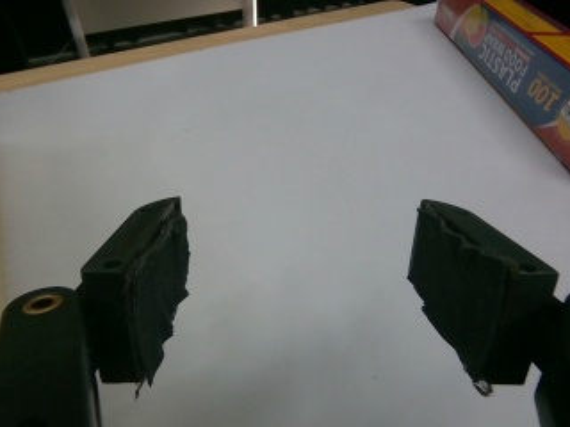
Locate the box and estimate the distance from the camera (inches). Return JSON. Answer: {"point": [551, 84], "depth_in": 12.2}
